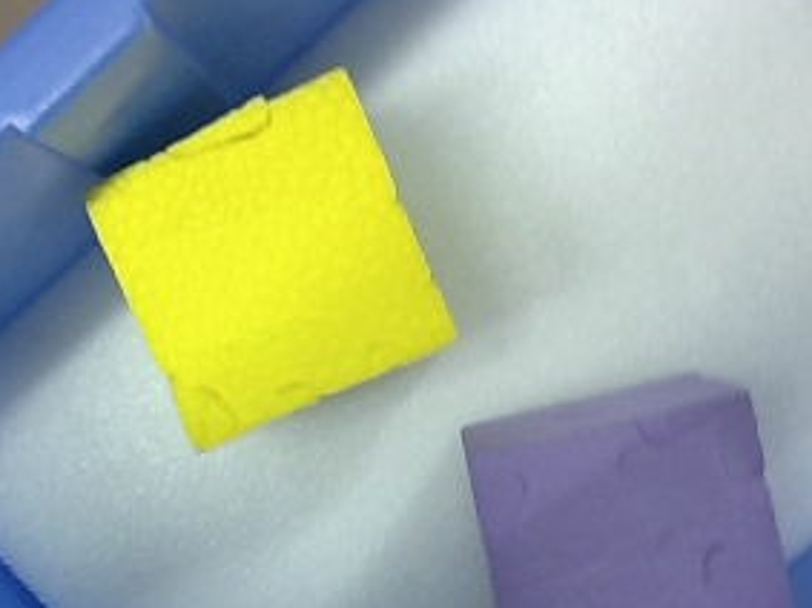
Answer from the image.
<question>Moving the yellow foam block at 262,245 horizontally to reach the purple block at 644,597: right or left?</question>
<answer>Right.</answer>
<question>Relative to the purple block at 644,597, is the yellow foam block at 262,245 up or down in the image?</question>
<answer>Up.</answer>
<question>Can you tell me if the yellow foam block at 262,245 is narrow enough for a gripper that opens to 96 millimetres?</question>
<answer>Yes.</answer>
